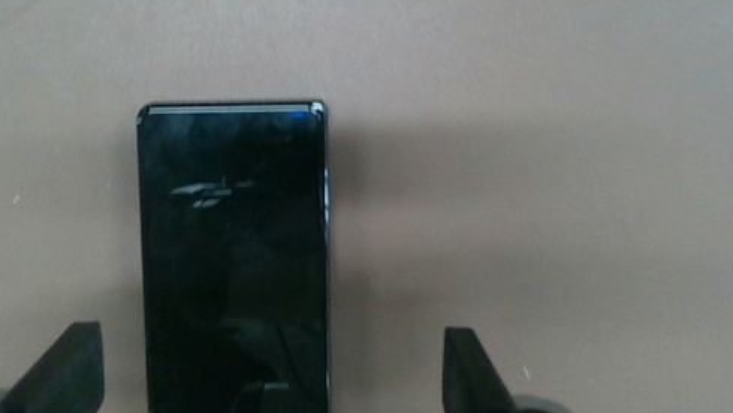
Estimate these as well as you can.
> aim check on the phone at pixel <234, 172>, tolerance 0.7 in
no
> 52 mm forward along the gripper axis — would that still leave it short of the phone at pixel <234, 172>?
no
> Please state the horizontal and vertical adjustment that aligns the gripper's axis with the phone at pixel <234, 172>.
left: 0.7 in and up: 1.6 in
